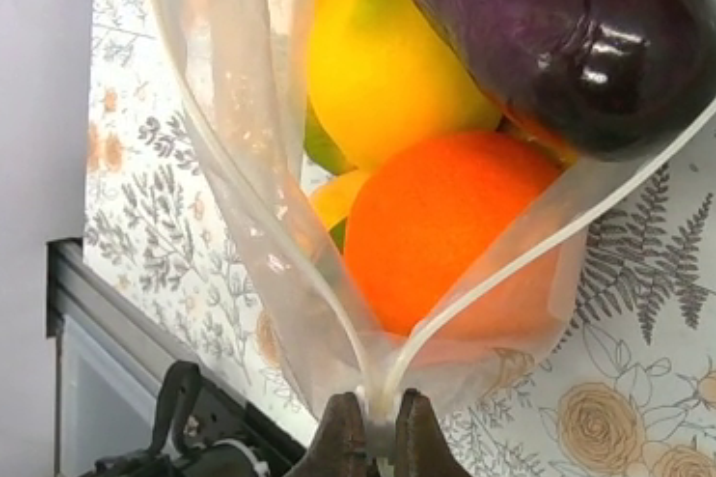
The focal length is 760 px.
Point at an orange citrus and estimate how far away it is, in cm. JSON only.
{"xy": [388, 85], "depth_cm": 21.9}
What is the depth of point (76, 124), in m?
0.617
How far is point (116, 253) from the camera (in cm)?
58.6
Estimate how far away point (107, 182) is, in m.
0.579
